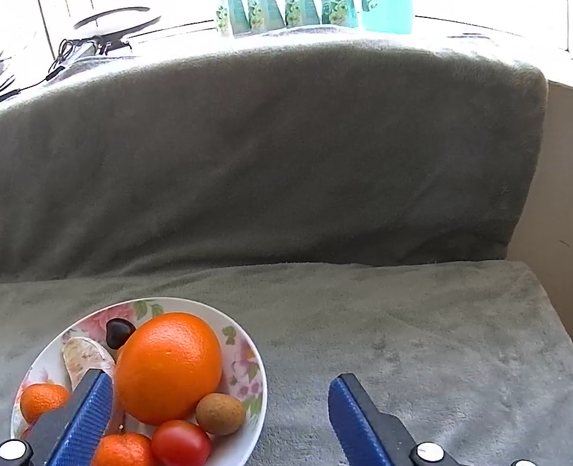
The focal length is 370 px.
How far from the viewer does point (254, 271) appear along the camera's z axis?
13.11 inches

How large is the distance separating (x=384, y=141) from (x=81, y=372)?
0.969 feet

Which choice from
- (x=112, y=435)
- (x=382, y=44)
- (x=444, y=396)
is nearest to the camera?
(x=112, y=435)

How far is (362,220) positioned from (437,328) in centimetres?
11.9

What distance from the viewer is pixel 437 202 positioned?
1.057ft

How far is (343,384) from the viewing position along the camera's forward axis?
4.11 inches

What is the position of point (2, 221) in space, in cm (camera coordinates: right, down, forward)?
(-32.4, -2.5, 33.4)

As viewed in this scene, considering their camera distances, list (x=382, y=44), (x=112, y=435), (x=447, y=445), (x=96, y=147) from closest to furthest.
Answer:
(x=112, y=435) < (x=447, y=445) < (x=382, y=44) < (x=96, y=147)

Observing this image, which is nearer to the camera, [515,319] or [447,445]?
[447,445]

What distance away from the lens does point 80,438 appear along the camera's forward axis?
2.80 inches

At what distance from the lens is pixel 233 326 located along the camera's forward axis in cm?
24.6

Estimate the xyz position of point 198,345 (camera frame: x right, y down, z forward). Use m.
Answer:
(-0.050, 0.064, 0.200)

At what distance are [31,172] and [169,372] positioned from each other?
269 mm

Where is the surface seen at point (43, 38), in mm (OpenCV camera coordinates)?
(-657, -601, 786)

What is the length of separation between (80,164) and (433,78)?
1.053 feet

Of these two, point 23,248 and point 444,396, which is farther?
point 23,248

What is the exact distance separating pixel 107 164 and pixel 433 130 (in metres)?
0.290

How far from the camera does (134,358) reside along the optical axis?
7.37 inches

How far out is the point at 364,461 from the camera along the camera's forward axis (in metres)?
0.078

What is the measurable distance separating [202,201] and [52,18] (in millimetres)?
953

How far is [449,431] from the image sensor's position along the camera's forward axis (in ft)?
0.646

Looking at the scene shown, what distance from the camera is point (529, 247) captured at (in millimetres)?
360
